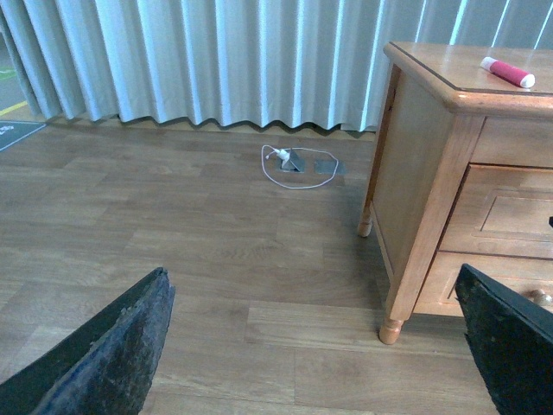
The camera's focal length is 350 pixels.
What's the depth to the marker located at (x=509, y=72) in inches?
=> approximately 17.4 inches
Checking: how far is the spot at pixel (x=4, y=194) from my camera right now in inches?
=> approximately 45.3 inches
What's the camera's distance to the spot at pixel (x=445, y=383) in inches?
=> approximately 25.4 inches
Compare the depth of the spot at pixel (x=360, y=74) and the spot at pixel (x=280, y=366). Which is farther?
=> the spot at pixel (x=360, y=74)
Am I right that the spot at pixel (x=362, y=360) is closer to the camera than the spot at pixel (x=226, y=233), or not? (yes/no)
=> yes
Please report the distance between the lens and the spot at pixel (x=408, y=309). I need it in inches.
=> approximately 25.2 inches
